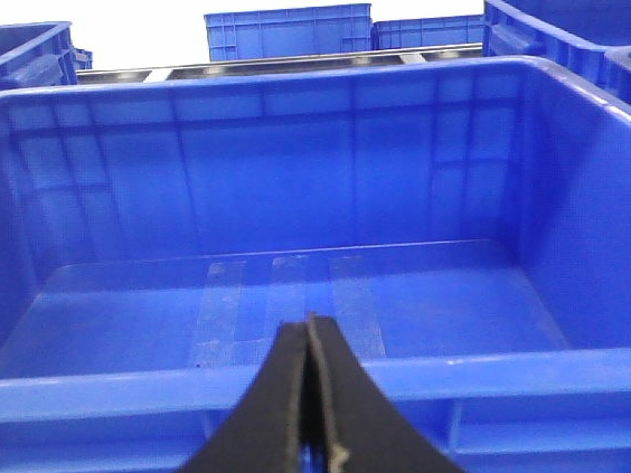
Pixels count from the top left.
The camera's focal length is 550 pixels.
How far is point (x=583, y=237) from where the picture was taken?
356 mm.
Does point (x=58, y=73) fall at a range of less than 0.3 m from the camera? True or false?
False.
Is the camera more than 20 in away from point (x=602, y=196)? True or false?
False.
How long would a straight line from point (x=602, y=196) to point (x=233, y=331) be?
261 mm.
